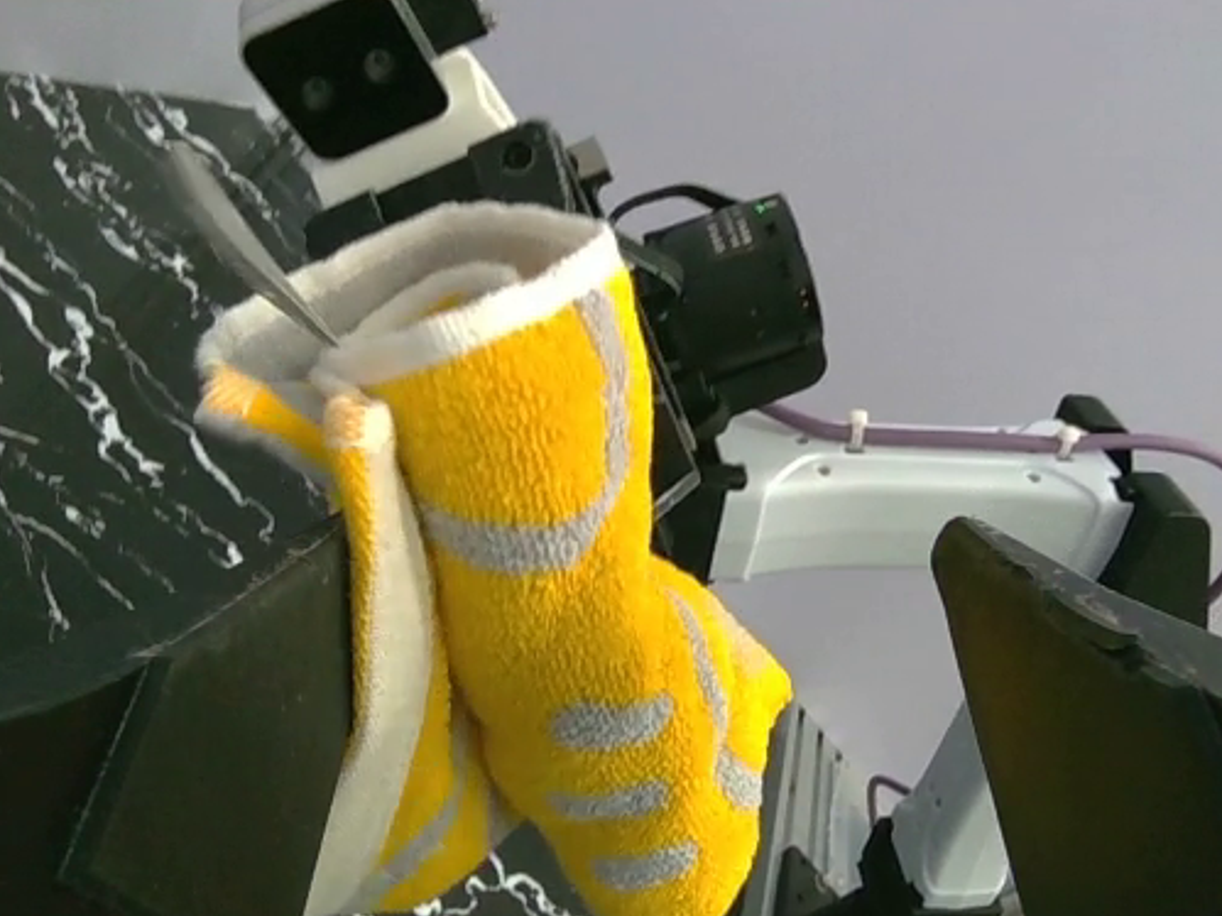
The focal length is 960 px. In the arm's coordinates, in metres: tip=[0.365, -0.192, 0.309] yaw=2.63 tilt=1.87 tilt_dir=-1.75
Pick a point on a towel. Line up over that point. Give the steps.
Towel: pixel (601, 706)
Going straight down, the gripper lands at: (631, 573)
Error right in the picture ≈ 0.011 m (measured parallel to the ground, though from here the point appears left of the landing spot)
Error up in the picture ≈ -0.010 m
Picture right, in the arm's axes = (cos(yaw), sin(yaw)) = (cos(2.63), sin(2.63)) = (-0.872, 0.490)
Picture up, in the arm's axes = (-sin(yaw), cos(yaw)) = (-0.490, -0.872)
Move = error right × picture right + error up × picture up = 0.011 × (-0.872, 0.490) + (-0.010) × (-0.490, -0.872) = (-0.005, 0.014) m
Goal = tip + move = (0.365, -0.192) + (-0.005, 0.014) = (0.360, -0.178) m
Distance to move = √((-0.005)² + 0.014²) = 0.015 m
Lined up before the move (within 0.02 m)? 0.015 < 0.02, so yes
